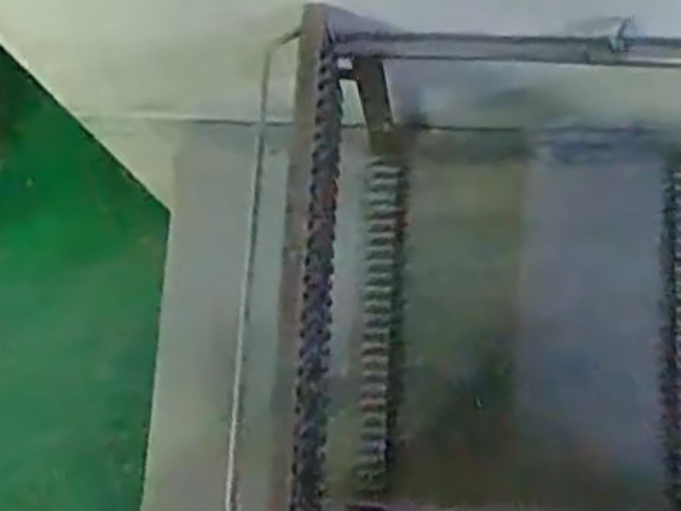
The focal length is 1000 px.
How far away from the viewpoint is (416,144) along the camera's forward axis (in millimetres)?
951

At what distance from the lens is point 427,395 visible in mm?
938

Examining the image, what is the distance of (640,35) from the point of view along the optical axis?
0.73m

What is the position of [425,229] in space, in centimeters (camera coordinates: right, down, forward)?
(8.1, -2.5, 95.5)

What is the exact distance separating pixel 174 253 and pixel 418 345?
0.25 metres

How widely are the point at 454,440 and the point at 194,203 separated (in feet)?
1.08

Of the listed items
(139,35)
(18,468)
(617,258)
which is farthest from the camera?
(18,468)

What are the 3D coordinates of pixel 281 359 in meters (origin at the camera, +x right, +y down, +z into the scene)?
(-0.039, 0.071, 0.686)

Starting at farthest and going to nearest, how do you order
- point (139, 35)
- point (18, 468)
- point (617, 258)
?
point (18, 468)
point (617, 258)
point (139, 35)

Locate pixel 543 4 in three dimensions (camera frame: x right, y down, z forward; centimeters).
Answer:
(14.5, -18.0, 71.2)

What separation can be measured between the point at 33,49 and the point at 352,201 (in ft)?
0.99

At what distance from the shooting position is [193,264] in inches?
37.78

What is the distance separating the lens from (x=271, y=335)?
0.69 m

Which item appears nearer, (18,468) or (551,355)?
(551,355)

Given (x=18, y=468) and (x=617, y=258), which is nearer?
(x=617, y=258)

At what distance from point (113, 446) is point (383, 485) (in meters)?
0.66

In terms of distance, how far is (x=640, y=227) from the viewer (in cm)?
92.3

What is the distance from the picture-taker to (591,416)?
90.7 cm

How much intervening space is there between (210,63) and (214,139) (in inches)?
4.46

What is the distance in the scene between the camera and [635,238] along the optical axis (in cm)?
92.4

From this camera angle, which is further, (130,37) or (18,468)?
(18,468)

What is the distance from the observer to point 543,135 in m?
0.94

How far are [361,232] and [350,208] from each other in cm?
2.5
